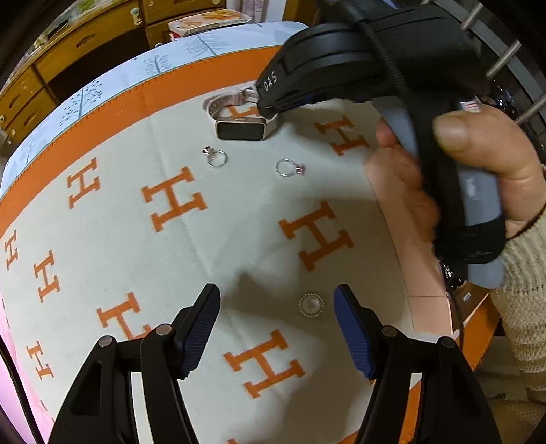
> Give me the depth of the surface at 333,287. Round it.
about 6 in
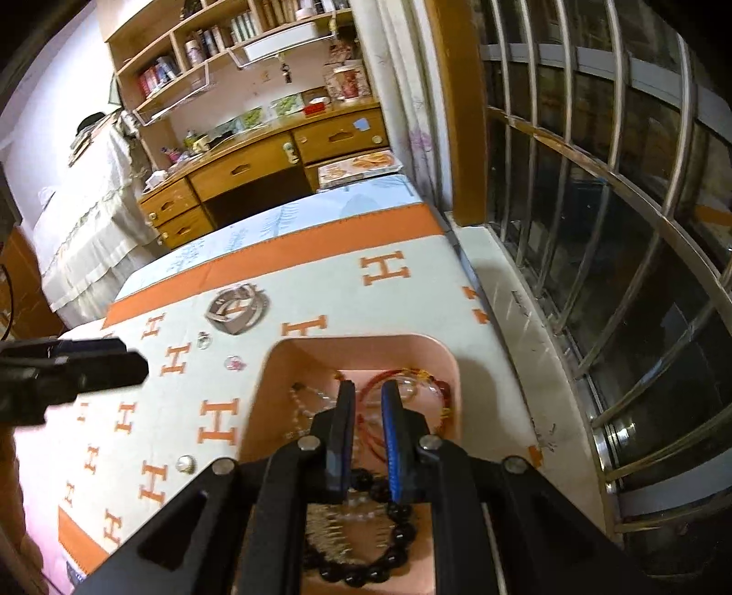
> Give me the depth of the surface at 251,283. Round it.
about 13 in
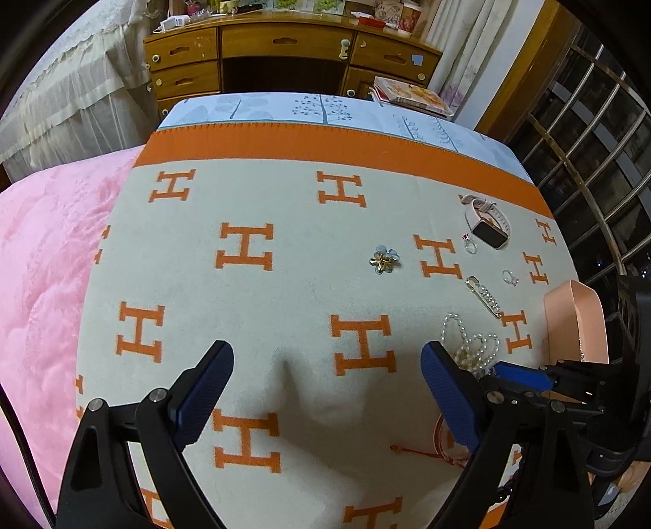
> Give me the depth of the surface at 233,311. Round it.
about 7 in
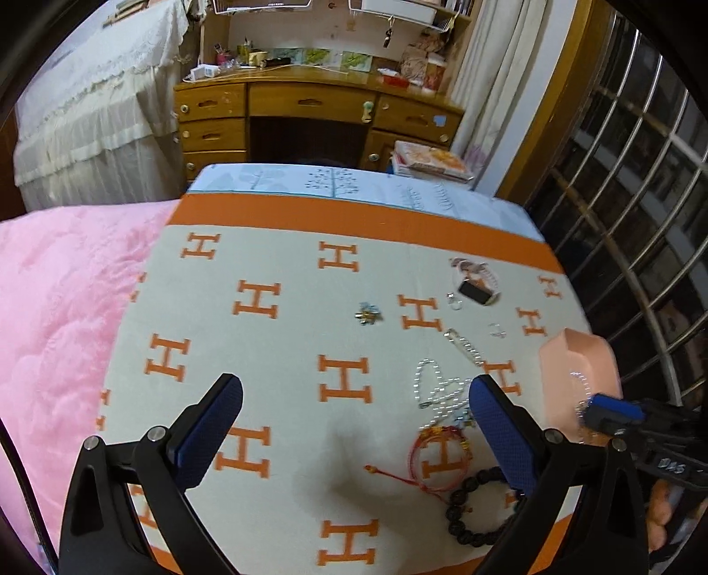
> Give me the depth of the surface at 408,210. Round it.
about 16 in
